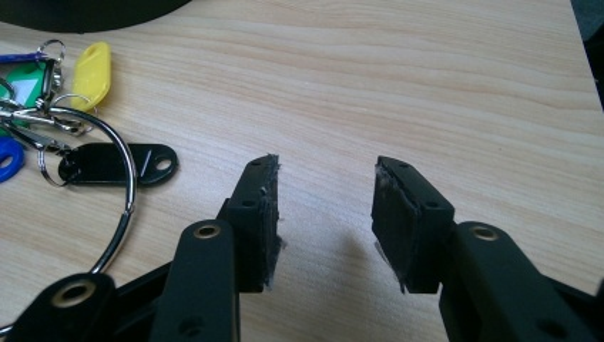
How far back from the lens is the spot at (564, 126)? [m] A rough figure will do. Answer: 0.16 m
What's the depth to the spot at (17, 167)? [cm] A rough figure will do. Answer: 13 cm
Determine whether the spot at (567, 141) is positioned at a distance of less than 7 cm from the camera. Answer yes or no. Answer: no
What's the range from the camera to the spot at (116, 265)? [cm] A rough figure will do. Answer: 11 cm
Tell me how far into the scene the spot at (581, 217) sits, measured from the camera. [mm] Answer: 132 mm
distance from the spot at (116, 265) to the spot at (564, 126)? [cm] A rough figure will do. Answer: 22 cm
